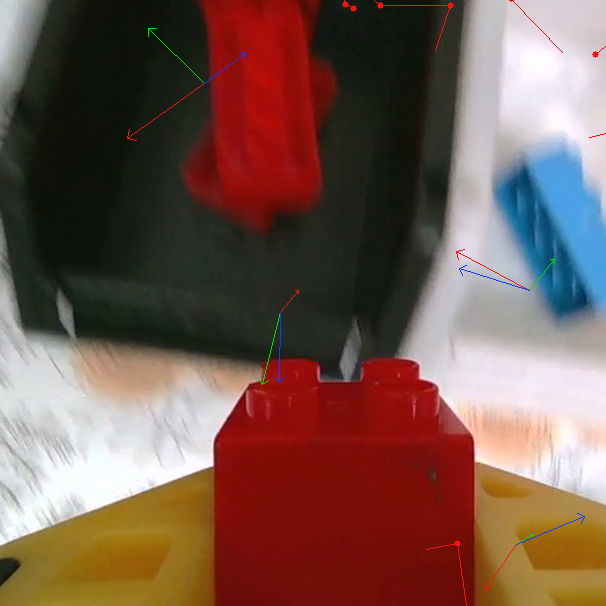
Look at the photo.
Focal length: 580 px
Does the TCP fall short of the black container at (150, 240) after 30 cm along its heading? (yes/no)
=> no
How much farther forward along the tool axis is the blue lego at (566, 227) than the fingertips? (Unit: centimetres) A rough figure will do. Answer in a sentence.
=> The blue lego at (566, 227) lies ahead of the gripper tips, along the gripper axis, by 13 cm.
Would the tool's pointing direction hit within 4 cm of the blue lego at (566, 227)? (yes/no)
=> no
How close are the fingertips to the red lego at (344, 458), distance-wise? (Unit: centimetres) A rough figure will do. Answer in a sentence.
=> The straight-line distance between the gripper tips and the red lego at (344, 458) is 3 cm.
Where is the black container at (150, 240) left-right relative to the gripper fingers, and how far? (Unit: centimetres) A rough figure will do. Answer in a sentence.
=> I need to move sideways to line up with the black container at (150, 240), and the move is 7 cm to the left.
